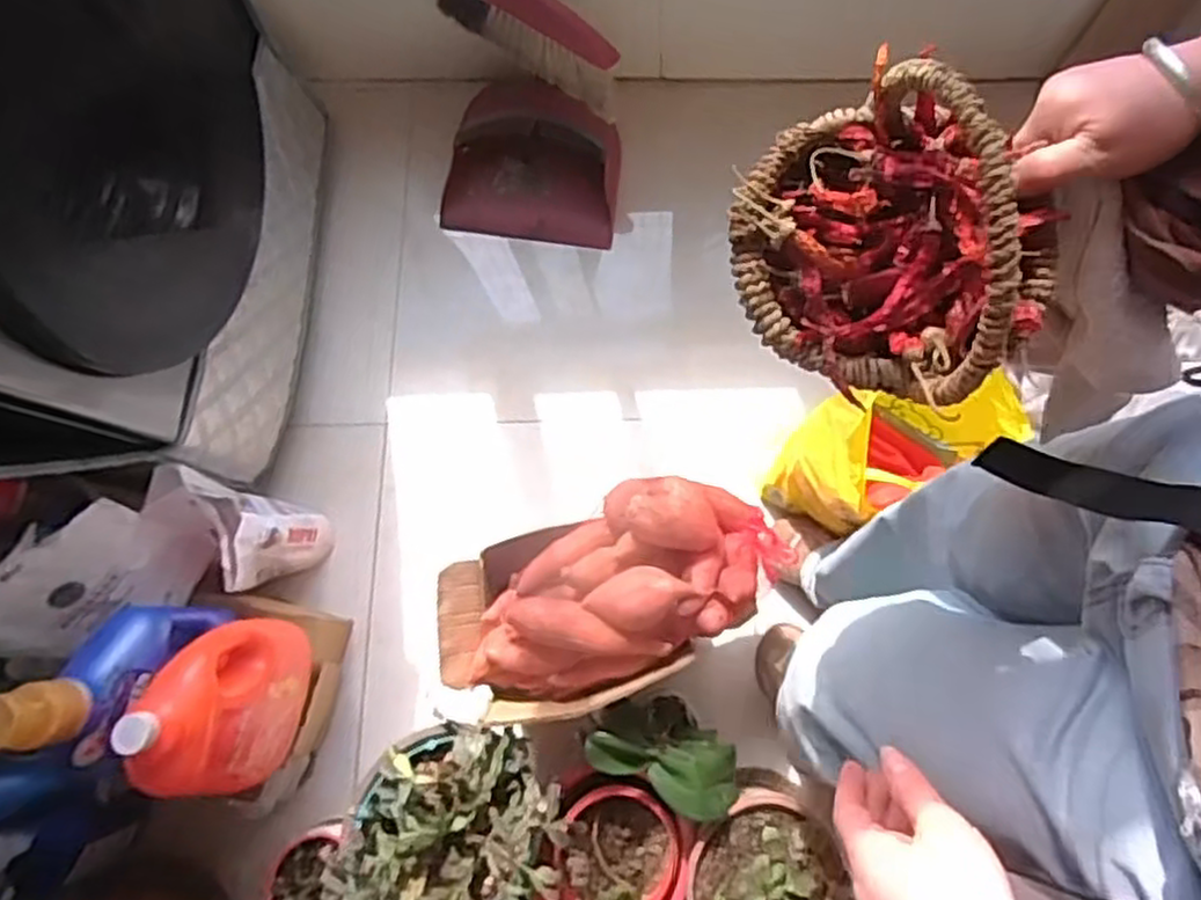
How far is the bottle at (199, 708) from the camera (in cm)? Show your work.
Opposite edges: (142, 795), (305, 632)
Physical size ≈ 23.8 cm
Size in pixels = √((305 − 142)² + (795 − 632)²) = 231 px
Focal length ≈ 830 px
Distance from the camera = focal length × physical size / size in pixels = 830 × 23.8 / 231 = 85.5 cm
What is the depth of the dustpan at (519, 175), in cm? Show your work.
Opposite edges: (449, 164), (621, 164)
Physical size ≈ 26.1 cm
Size in pixels = 621 − 449 = 172 px
Distance from the camera = focal length × physical size / size in pixels = 830 × 26.1 / 172 = 125.9 cm
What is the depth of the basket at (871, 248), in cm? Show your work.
Opposite edges: (760, 341), (1004, 129)
Physical size ≈ 15.2 cm
Size in pixels = √((1004 − 760)² + (341 − 129)²) = 323 px
Distance from the camera = focal length × physical size / size in pixels = 830 × 15.2 / 323 = 39.1 cm
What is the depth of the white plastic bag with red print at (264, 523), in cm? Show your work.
Opposite edges: (175, 465), (330, 552)
Physical size ≈ 22.3 cm
Size in pixels = √((330 − 175)² + (552 − 465)²) = 178 px
Distance from the camera = focal length × physical size / size in pixels = 830 × 22.3 / 178 = 104.0 cm
